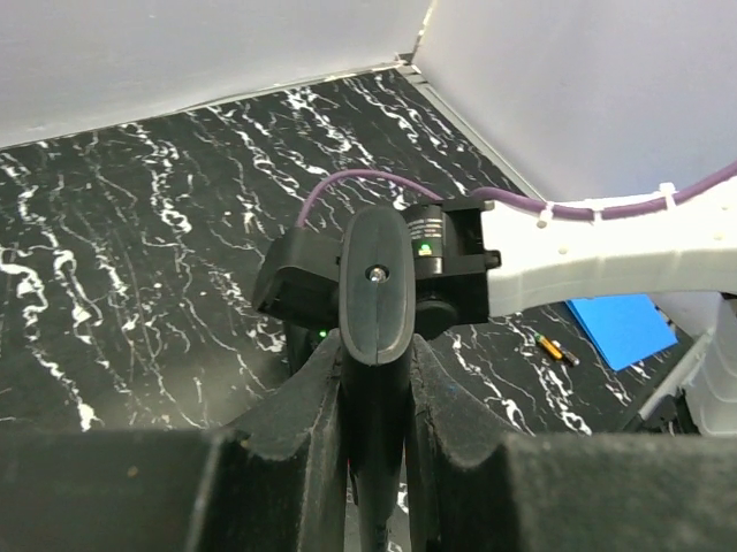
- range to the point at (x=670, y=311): 810 mm.
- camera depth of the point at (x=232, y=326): 555 mm.
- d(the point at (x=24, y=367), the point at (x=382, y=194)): 489 mm.
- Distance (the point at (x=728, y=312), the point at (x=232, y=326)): 467 mm.
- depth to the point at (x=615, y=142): 776 mm.
